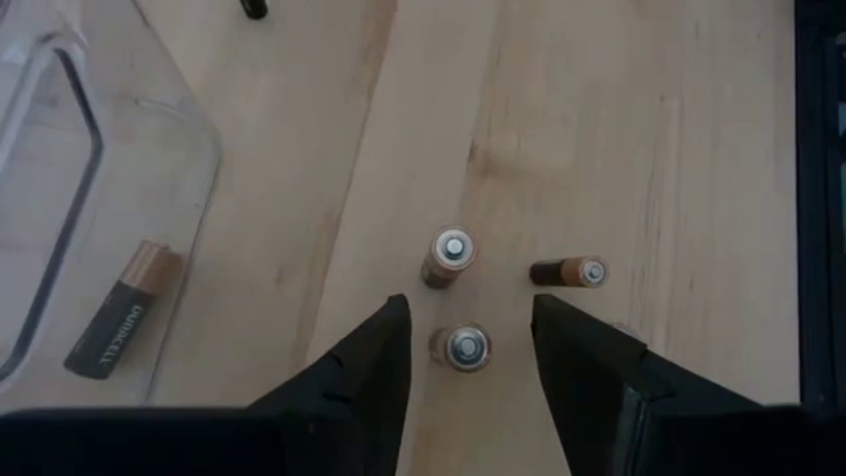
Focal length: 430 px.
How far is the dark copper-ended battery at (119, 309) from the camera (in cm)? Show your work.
True size ≈ 1.4 cm
Opposite edges: (105, 300), (140, 323)
Size in pixels = sqrt((140 - 105)^2 + (323 - 300)^2) = 42 px
Distance = focal length * true size / size in pixels = 430 * 1.4 / 42 = 14.3 cm
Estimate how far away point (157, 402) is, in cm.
15.6
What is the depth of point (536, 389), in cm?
16.5
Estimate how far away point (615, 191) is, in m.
0.186
